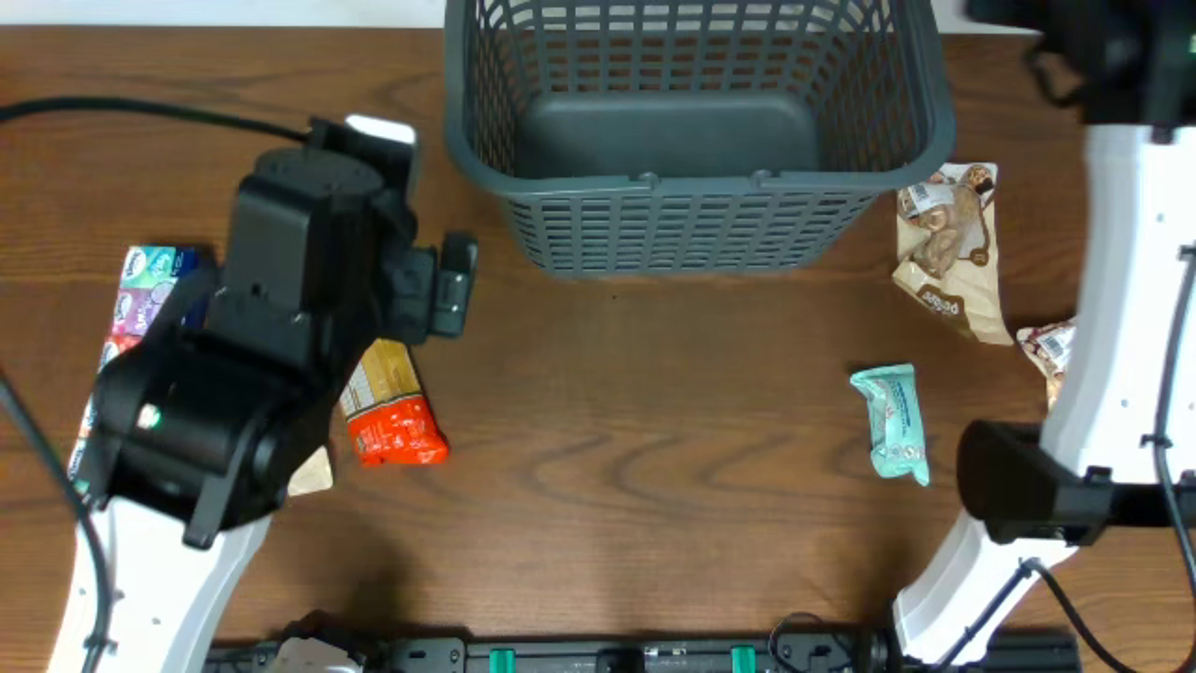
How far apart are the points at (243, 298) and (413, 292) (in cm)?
13.9
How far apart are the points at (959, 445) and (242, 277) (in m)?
0.44
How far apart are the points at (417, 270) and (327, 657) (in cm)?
33.6
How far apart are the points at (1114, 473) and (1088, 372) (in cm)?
5.3
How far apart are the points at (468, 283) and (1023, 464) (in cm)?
33.9
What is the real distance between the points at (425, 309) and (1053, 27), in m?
0.40
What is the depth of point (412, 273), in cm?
50.9
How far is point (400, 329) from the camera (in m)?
0.53
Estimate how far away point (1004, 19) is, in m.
0.56
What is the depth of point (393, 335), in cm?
52.9
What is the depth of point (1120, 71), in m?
0.41
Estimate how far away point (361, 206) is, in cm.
38.9
